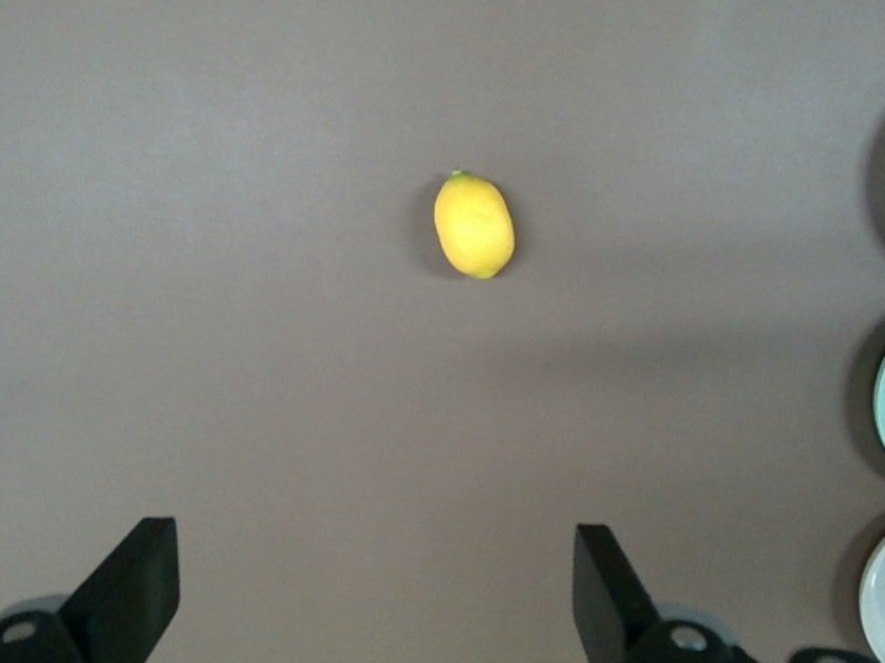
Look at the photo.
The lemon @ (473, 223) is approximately 2.4 inches in width.
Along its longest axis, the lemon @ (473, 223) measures 3.7 inches.
